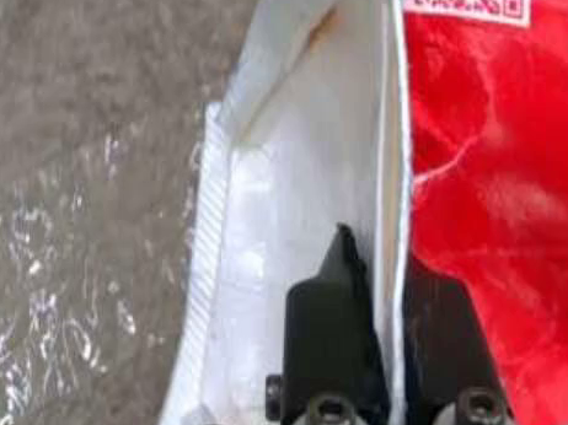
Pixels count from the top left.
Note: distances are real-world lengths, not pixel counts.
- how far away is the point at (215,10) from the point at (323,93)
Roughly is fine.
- Approx. 3 cm
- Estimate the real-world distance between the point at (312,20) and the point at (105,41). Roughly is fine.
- Approx. 5 cm
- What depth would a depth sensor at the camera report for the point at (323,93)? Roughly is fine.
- Approx. 14 cm
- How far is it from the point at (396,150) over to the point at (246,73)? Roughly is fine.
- Approx. 5 cm
